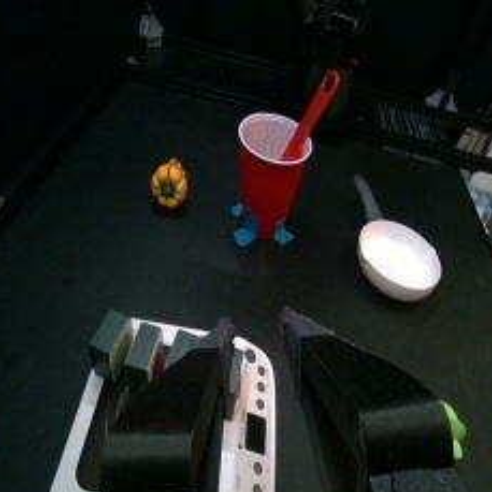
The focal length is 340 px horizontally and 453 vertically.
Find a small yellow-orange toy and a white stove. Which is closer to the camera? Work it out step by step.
Small yellow-orange toy: at (170, 185), depth ≈ 49.6 cm
White stove: at (258, 465), depth ≈ 30.0 cm
Depths: 30.0 < 49.6
Closer to the camera: white stove
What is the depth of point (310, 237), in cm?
52.7
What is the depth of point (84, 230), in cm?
46.7
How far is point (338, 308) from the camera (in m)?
0.459
